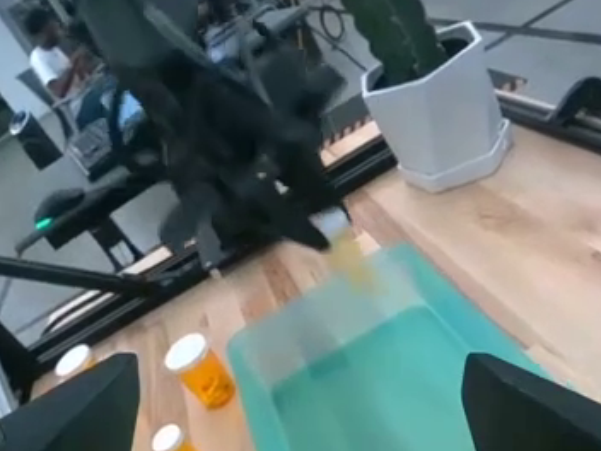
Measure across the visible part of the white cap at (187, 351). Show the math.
Physical size ≈ 4.5 cm
Edge pixels: (166, 365), (205, 340)
Size in pixels = sqrt((205 - 166)^2 + (365 - 340)^2) = 46 px
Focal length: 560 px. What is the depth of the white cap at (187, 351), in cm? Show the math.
Depth = focal length * physical size / size in pixels = 560 * 4.5 / 46 = 54.8 cm
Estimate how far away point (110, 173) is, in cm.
125.9
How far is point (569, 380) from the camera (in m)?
0.39
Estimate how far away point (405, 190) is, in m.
0.69
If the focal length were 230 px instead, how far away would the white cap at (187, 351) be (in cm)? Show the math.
Depth = focal length * physical size / size in pixels = 230 * 4.5 / 46 = 22.5 cm
